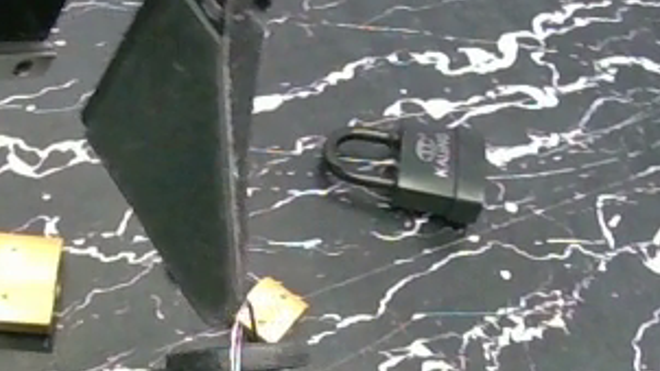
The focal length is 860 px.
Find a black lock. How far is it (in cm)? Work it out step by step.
Position in the image: (431, 173)
Endpoints: (327, 165), (486, 178)
Apparent size = √((486 - 327)² + (178 - 165)²) = 160 px
Physical size ≈ 8.5 cm
Distance = focal length × physical size / apparent size = 860 × 8.5 / 160 = 45.7 cm
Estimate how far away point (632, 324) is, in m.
0.461
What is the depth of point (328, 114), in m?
0.500
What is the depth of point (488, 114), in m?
0.526
